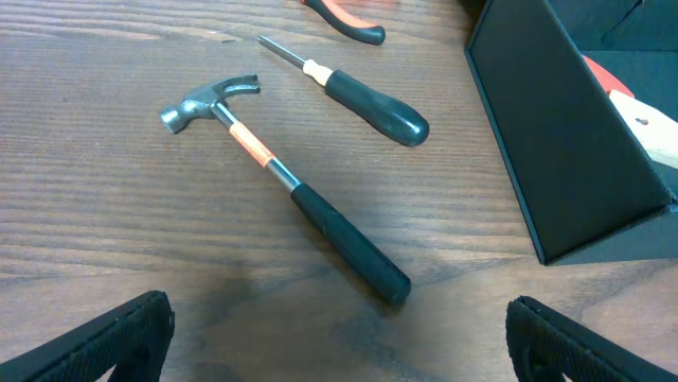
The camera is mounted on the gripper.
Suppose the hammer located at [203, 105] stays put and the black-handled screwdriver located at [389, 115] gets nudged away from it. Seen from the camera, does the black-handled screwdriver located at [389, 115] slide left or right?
Right
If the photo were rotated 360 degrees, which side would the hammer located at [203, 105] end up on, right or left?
Left
